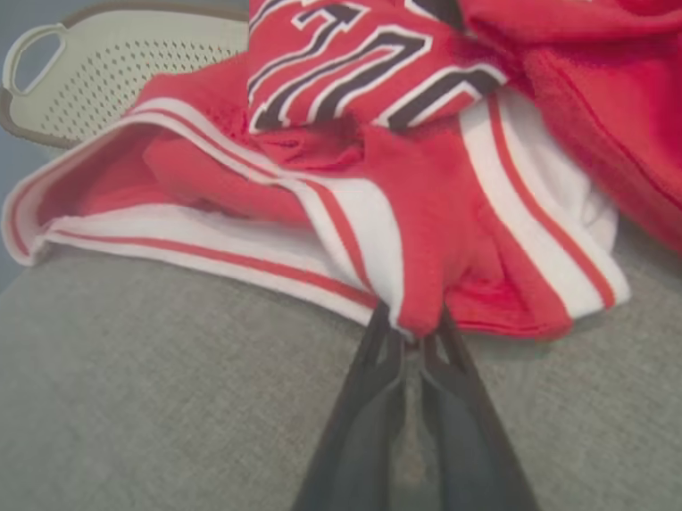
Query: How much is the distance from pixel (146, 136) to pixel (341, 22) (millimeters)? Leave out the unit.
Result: 67
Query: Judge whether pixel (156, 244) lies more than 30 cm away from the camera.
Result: no
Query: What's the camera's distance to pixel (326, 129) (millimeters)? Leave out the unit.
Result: 123
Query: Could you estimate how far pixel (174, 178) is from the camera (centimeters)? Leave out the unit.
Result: 13.1
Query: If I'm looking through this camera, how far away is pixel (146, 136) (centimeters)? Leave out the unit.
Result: 14.0
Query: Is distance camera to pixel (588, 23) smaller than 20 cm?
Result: yes
